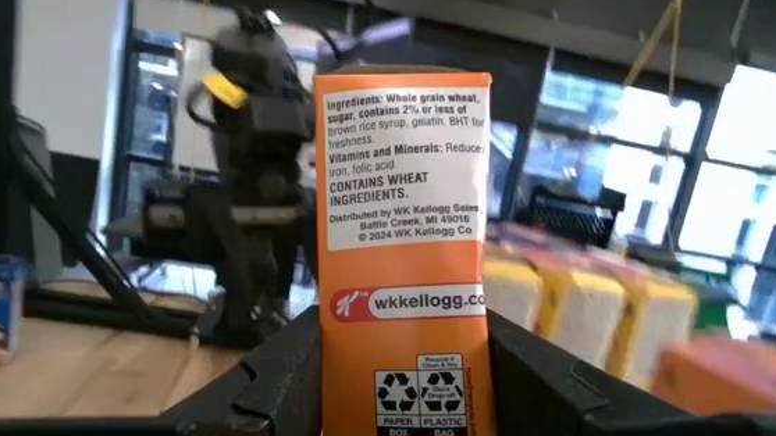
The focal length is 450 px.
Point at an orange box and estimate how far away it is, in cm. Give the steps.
Location: (409, 426)
Edges: (320, 282), (481, 279)
Span in pixels = √((481 - 320)² + (282 - 279)²) = 161 px
Physical span ≈ 3.2 cm
Depth = focal length · physical span / span in pixels = 450 · 3.2 / 161 = 8.9 cm
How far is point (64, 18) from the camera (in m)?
3.100
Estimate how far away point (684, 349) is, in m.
0.143
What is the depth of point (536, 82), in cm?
339.8
